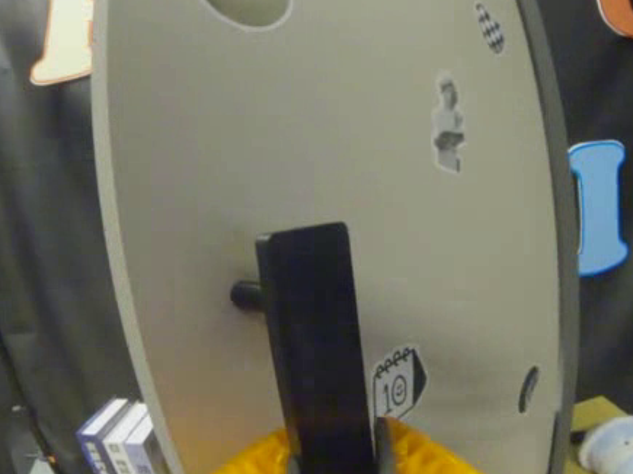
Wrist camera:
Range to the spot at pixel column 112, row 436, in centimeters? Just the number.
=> 57.8
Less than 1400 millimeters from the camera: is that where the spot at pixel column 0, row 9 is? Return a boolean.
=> True
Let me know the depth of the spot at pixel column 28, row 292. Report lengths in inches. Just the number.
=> 29.8
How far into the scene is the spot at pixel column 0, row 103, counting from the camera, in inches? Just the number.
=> 28.3
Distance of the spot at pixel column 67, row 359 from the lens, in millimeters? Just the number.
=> 792
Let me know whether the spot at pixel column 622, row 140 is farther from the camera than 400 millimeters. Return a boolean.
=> True
